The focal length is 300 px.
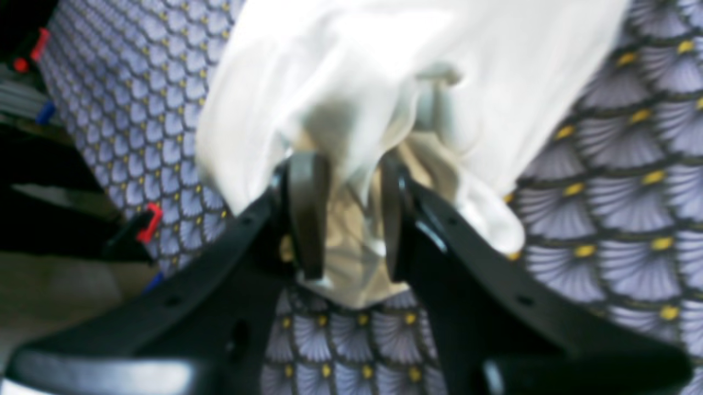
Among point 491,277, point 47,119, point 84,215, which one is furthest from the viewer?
point 84,215

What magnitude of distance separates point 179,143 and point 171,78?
0.07 meters

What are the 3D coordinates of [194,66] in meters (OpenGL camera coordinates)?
(-0.144, 0.120, -0.273)

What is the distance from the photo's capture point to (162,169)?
10.75 inches

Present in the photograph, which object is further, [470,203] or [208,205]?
[208,205]

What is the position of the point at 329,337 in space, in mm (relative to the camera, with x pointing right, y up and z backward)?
(-14, -83, -179)

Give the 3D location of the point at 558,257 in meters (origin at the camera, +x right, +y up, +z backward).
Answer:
(0.093, -0.027, -0.136)

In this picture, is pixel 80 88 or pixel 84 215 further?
pixel 84 215

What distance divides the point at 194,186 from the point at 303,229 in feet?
0.65

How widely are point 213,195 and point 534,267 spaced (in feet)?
0.73

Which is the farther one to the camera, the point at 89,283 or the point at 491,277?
the point at 89,283

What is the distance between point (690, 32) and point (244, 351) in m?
0.21

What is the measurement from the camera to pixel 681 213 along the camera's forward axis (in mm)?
120

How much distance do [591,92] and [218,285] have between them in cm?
16.6

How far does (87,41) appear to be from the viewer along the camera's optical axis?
1.258ft

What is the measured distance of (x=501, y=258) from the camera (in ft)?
0.23

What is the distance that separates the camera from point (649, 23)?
0.430 ft

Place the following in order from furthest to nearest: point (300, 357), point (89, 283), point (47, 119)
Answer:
1. point (89, 283)
2. point (47, 119)
3. point (300, 357)

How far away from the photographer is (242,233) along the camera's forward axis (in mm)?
79

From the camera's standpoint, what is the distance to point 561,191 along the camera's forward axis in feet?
0.46

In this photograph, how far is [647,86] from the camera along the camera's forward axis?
5.10 inches

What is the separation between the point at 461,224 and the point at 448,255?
1.3 cm

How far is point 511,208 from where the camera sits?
146 millimetres
